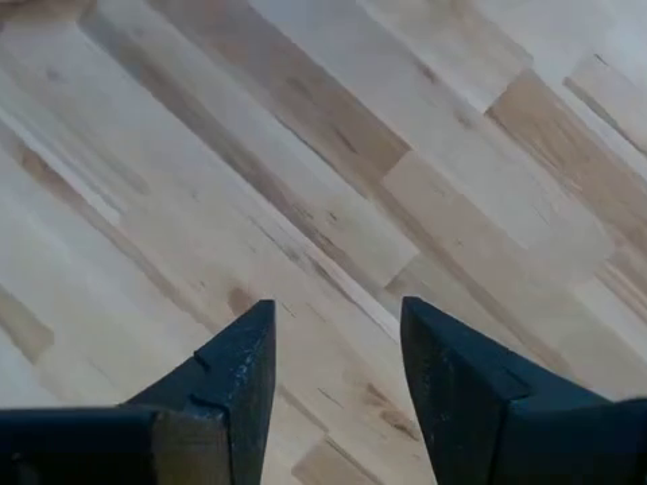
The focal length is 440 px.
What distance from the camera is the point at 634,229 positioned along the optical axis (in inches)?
10.96

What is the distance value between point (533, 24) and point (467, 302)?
176 millimetres

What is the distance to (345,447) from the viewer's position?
30.4cm

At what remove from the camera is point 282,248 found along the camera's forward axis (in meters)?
0.29

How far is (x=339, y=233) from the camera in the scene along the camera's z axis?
0.956 ft

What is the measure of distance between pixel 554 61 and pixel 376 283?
0.17 m

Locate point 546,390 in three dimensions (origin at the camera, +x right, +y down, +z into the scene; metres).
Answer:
(0.032, 0.021, 0.065)

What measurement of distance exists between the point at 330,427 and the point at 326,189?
0.16 meters

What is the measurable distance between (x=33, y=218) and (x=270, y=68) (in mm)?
204

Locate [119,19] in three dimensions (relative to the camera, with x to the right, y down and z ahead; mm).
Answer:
(-140, -153, 289)

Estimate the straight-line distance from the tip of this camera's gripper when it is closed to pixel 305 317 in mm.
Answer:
192

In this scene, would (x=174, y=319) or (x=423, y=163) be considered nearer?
(x=423, y=163)

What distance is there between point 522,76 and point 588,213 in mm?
95

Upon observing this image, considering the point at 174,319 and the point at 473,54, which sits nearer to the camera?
the point at 473,54

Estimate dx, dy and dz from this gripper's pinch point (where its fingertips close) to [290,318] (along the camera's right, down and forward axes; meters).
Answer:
(-0.027, 0.034, 0.189)

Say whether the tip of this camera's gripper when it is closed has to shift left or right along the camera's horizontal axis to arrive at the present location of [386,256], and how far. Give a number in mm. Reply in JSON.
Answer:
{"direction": "right", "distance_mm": 37}

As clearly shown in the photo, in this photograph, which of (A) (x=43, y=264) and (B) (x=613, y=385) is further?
(A) (x=43, y=264)

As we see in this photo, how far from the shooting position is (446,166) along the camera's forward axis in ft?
0.93

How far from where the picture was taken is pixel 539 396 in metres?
0.06

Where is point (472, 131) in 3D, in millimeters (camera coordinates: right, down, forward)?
(93, -70, 280)

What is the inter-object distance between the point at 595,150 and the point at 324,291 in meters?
0.19

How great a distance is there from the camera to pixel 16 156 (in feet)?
0.99

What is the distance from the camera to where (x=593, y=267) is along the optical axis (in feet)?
0.93

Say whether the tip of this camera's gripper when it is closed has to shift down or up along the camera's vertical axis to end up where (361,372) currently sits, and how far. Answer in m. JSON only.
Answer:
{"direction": "down", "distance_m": 0.070}

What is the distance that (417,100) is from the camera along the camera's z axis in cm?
28.1
